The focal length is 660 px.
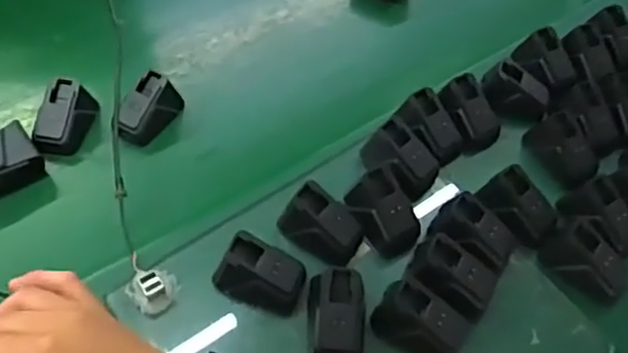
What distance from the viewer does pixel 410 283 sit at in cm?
50.3

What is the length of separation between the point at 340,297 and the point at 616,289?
23.2 cm

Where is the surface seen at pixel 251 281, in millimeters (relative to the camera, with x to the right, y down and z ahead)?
(-47, 79, 501)

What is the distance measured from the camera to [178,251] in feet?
1.780

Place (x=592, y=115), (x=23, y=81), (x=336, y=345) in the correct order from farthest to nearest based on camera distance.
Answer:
(x=23, y=81)
(x=592, y=115)
(x=336, y=345)

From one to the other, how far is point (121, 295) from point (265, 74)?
282 millimetres

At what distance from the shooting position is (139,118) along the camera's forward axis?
0.603 meters

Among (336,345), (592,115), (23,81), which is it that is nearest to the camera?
(336,345)

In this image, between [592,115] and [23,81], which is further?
[23,81]

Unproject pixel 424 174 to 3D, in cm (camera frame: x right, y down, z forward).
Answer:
(9.7, -0.2, 57.2)

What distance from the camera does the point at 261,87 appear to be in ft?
2.217

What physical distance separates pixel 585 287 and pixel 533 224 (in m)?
0.065

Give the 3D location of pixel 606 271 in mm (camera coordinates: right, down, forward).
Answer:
(237, 77, 532)

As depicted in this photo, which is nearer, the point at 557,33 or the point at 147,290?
the point at 147,290

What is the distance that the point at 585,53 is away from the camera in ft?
2.182

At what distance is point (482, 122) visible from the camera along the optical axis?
24.17 inches

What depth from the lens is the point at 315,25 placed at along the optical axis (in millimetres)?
739

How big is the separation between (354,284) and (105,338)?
17.8 cm

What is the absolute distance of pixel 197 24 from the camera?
741 mm

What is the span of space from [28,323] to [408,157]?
12.58 inches

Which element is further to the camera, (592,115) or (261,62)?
(261,62)

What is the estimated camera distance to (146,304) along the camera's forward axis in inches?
20.12

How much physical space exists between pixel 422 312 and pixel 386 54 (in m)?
0.321
